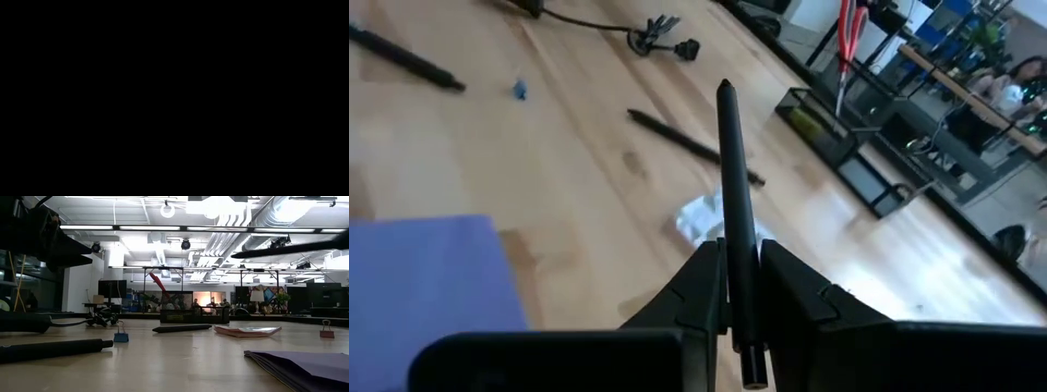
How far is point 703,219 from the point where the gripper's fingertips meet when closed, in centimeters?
15.7

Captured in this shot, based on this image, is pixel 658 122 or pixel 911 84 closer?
pixel 658 122

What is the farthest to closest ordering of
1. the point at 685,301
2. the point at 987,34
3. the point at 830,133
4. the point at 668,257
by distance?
the point at 987,34 > the point at 830,133 > the point at 668,257 > the point at 685,301

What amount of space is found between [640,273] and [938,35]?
3.705m

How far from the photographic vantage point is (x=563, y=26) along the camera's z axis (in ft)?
1.236

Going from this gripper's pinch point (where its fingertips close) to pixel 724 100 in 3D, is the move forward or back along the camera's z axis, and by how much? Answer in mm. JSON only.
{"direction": "forward", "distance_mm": 45}

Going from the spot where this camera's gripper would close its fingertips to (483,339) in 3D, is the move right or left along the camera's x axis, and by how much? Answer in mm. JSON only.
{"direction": "left", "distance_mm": 32}

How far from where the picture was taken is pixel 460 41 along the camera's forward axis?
0.281m

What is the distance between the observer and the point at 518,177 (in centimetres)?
22.0

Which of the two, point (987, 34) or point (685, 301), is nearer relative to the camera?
point (685, 301)

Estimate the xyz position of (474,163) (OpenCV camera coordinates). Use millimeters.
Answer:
(-139, -21, 212)

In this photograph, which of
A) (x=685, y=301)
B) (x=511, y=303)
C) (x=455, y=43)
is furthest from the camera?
(x=455, y=43)

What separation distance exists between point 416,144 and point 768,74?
51.4 centimetres

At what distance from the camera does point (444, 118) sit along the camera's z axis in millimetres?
223

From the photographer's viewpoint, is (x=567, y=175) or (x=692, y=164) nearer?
(x=567, y=175)

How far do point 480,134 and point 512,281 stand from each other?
0.365 feet

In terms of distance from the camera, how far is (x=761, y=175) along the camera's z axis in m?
0.364

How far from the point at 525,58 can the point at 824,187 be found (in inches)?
13.17

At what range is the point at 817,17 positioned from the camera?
4879 millimetres

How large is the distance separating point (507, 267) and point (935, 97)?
354.3 centimetres

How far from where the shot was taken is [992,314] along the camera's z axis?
1.354 feet

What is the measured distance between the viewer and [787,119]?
491 millimetres

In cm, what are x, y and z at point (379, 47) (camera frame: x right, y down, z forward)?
(-21.4, -9.8, 23.0)

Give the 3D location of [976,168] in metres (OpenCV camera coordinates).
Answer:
(2.111, -0.228, 2.740)

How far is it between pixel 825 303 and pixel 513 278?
0.163 metres

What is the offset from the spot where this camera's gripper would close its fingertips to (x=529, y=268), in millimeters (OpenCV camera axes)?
(-103, 19, 76)

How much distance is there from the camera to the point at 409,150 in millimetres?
197
